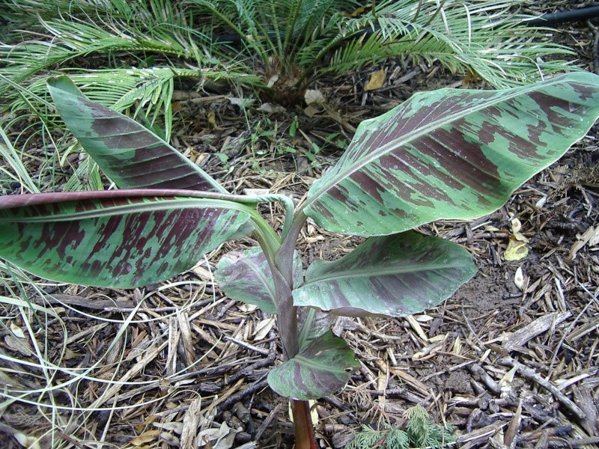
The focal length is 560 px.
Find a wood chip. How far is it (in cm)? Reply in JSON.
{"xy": [534, 329], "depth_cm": 72.2}
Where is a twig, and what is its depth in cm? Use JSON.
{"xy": [543, 385], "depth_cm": 66.7}
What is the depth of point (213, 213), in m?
0.48
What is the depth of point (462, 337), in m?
0.72
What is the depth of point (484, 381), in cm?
67.8
